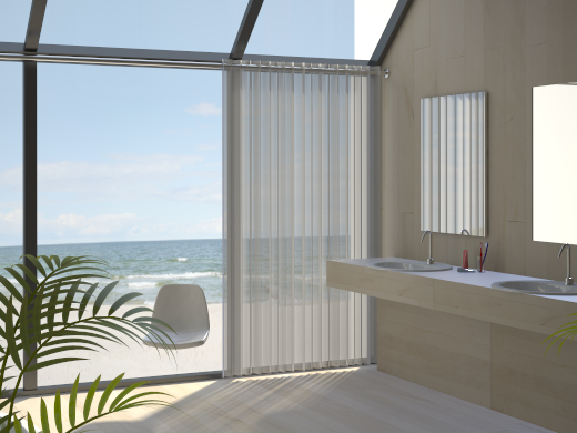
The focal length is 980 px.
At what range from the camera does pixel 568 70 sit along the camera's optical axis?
5.36m

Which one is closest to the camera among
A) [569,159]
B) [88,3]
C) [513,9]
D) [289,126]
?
[569,159]

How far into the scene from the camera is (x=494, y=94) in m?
5.91

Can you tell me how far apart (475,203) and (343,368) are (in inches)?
63.9

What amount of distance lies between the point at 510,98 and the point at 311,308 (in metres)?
1.96

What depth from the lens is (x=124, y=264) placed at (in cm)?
1648

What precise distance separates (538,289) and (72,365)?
12.2m

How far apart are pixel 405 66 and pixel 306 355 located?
6.81 ft

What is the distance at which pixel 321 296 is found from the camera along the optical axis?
6.72m

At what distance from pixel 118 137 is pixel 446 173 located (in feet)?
35.5

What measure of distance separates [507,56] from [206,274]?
1151 centimetres

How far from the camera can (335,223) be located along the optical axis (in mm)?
6773

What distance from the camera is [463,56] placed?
6154mm

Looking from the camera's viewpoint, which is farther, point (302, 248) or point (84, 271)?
point (84, 271)

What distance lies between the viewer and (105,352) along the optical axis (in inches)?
648

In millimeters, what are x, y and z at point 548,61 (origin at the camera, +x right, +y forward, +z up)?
(1429, 5491, 855)

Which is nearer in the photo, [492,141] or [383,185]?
[492,141]

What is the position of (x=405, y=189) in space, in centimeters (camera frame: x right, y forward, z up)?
(79, 676, 19)

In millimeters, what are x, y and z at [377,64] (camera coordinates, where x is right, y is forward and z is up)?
(628, 6960, 1072)

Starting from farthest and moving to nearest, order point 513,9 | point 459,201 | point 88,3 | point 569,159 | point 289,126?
point 88,3 → point 289,126 → point 459,201 → point 513,9 → point 569,159

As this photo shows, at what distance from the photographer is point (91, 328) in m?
2.31

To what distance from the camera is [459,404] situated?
592 cm

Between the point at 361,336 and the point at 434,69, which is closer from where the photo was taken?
the point at 434,69
